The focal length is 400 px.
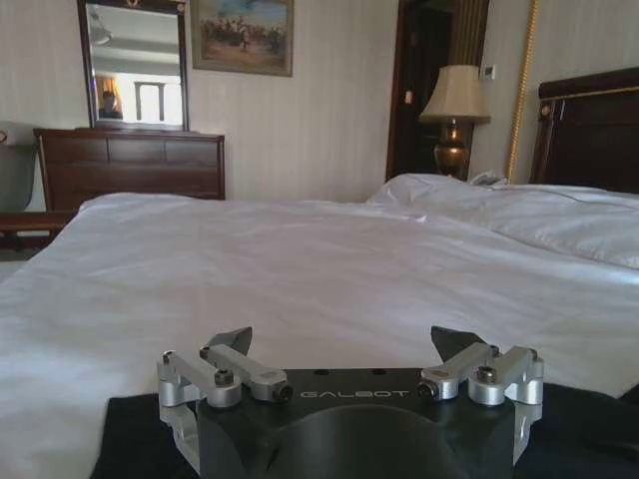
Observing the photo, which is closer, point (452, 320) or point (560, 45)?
point (452, 320)

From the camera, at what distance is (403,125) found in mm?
3579

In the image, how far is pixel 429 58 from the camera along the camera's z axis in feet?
11.292

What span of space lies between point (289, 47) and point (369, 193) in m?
1.455

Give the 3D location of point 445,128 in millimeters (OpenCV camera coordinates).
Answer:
(794, -748, 2518)

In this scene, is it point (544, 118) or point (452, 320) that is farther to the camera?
point (544, 118)

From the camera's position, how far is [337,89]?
344.5 centimetres

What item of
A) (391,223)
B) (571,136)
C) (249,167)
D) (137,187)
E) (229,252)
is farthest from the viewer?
(249,167)

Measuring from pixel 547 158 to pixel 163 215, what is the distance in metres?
1.917

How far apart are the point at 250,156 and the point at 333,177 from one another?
0.783 meters

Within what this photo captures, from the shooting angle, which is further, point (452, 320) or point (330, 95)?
point (330, 95)

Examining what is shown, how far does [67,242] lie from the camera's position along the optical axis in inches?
32.04

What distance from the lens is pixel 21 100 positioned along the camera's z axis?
2.707 metres

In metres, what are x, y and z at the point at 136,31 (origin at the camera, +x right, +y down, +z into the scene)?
(-1.327, -1.531, 2.802)

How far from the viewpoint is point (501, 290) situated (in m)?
0.622

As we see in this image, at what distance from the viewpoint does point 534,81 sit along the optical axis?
7.054 feet

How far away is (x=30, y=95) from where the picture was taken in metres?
2.713

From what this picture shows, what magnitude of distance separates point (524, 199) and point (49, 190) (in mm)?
2713

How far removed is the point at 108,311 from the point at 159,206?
2.544ft

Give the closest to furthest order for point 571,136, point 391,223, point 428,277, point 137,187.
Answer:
point 428,277 < point 391,223 < point 571,136 < point 137,187

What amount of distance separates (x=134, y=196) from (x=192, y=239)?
2.119 feet

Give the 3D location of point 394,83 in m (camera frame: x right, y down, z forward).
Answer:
(0.662, -1.462, 3.555)

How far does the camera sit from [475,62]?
100.06 inches
